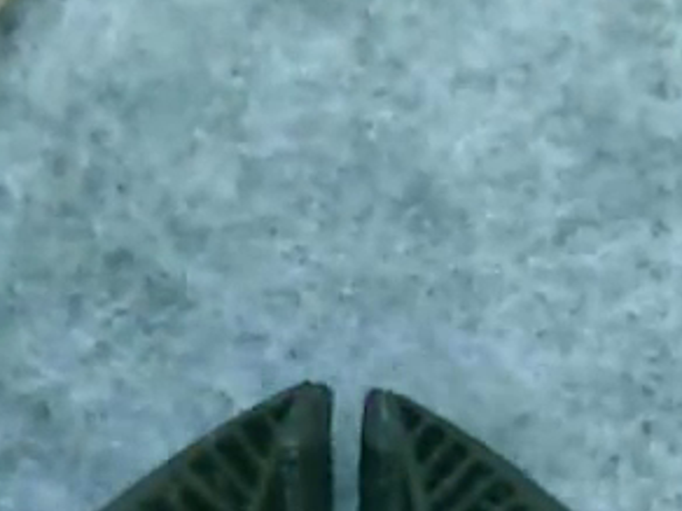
Estimate the camera's range to pixel (209,355). A rough figure will do.

0.13 meters

What's the spatial distance between pixel (237,190) and pixel (80,253)? A rough figure will do.

0.02 meters

what depth is pixel (237,190) at
A rough figure will do.

0.13 meters

Range to pixel (561,120)? A rough figure will do.

0.13 meters

Between pixel (561,89) and pixel (209,355), what's the distance? A rough figure will do.

0.06 meters

Estimate depth: pixel (561,89). A rough figure will do.

0.13 meters

